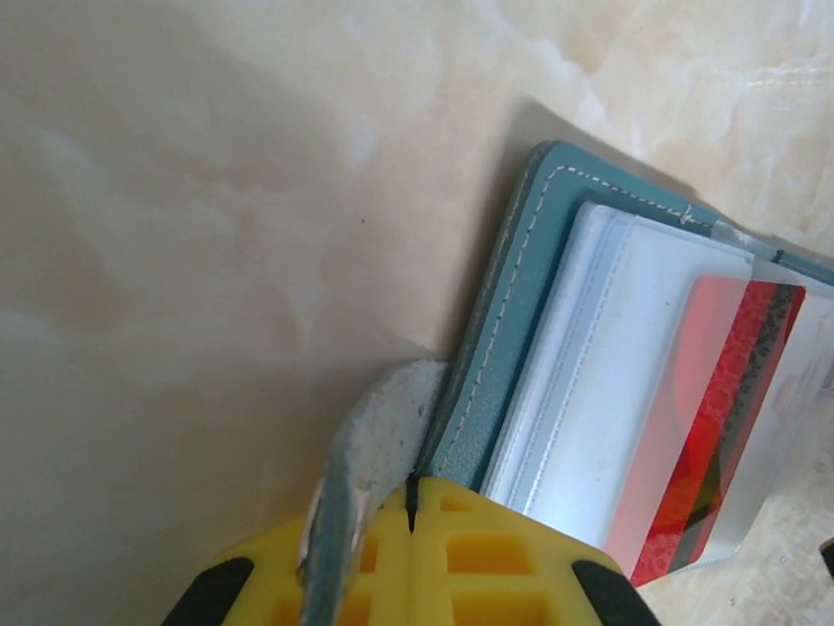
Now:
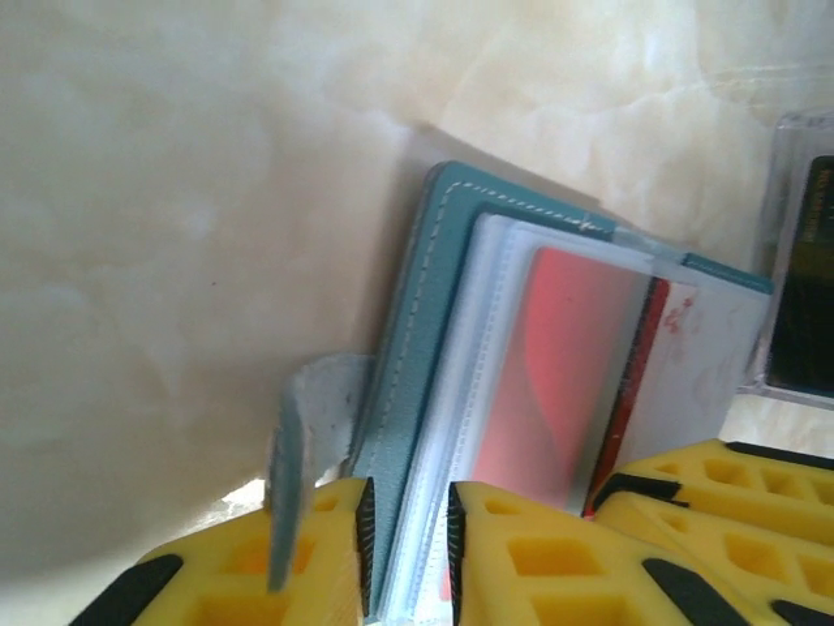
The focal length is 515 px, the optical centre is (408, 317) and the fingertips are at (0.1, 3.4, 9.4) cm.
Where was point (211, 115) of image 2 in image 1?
[388, 17]
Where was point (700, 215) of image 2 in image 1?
[815, 198]
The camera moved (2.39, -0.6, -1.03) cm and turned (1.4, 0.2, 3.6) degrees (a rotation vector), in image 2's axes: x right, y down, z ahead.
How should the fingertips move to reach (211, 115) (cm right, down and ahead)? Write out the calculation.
Match in image 1: (388, 17)
Lens distortion: small
Corrected for the turn = (388, 17) rotated by (-1.4, -0.2, -3.6) degrees = (368, 35)
Disparity in x = 368 - 211 = 157 px
Pixels from centre = 368 - 408 = -40 px
Depth = (focal length · move right - pixels from centre · move ahead) / disparity = (515 · 2.39 - (-40) · (-1.03)) / 157 = (1230.85 - 41.2) / 157 = 1189.65 / 157 = 7.6 cm
Right of the camera = (x - centre x) · depth / focal length = (211 - 408) · 7.6 / 515 = -2.9 cm
Down from the camera = (y - centre y) · depth / focal length = (115 - 317) · 7.6 / 515 = -3.0 cm
Offset = (right, down, depth) - fingertips = (-2.9, -3.0, 7.6) - (0.1, 3.4, 9.4) = (-3.0, -6.4, -1.8) cm
If I closed now, would that point be between the fingertips? no
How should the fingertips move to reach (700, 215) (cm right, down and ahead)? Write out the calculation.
Match in image 1: (815, 198)
Lens distortion: small
Corrected for the turn = (815, 198) rotated by (-1.4, -0.2, -3.6) degrees = (802, 186)
Disparity in x = 802 - 700 = 102 px
Pixels from centre = 802 - 408 = 394 px
Depth = (focal length · move right - pixels from centre · move ahead) / disparity = (515 · 2.39 - 394 · (-1.03)) / 102 = (1230.85 - (-405.82)) / 102 = 1636.67 / 102 = 16.0 cm
Right of the camera = (x - centre x) · depth / focal length = (700 - 408) · 16.0 / 515 = 9.1 cm
Down from the camera = (y - centre y) · depth / focal length = (215 - 317) · 16.0 / 515 = -3.2 cm
Offset = (right, down, depth) - fingertips = (9.1, -3.2, 16.0) - (0.1, 3.4, 9.4) = (9.0, -6.6, 6.6) cm
If I closed now, would that point be between the fingertips? no
